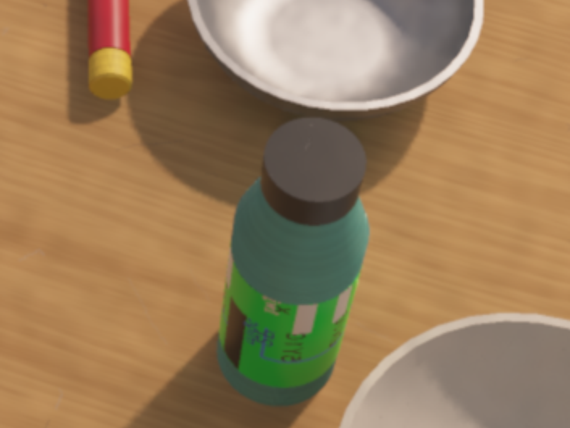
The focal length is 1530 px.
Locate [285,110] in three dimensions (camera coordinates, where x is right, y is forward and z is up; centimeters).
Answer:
(0.0, 58.3, 3.9)

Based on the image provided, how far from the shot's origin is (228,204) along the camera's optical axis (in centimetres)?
58.0

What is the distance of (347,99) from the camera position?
60.7 centimetres

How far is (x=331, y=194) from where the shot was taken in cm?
44.1

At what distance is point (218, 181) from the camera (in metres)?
0.585

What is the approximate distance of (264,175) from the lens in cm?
44.8

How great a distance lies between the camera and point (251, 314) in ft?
1.608

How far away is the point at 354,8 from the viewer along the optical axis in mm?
634

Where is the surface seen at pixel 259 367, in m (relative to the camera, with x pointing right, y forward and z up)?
(-0.009, 0.515, -0.052)

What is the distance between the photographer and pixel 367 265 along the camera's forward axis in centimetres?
57.1

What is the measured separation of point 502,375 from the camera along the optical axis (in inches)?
20.96
